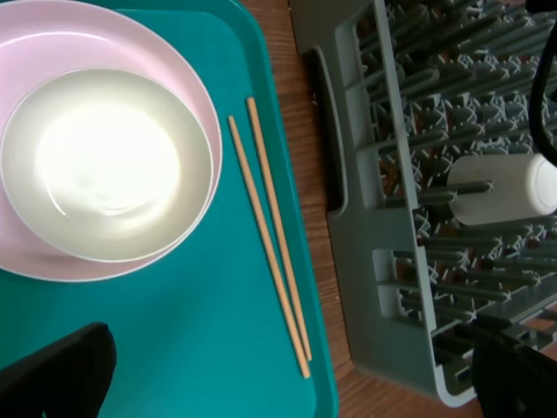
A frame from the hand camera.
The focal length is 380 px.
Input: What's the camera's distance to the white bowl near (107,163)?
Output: around 272 millimeters
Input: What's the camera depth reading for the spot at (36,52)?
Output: around 253 millimeters
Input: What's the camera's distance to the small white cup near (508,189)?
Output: around 336 millimeters
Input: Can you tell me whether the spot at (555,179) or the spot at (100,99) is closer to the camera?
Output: the spot at (100,99)
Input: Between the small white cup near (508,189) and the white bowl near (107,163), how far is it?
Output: around 339 millimeters
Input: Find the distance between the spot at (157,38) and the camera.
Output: around 274 millimeters
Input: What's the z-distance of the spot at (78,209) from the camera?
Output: around 261 millimeters
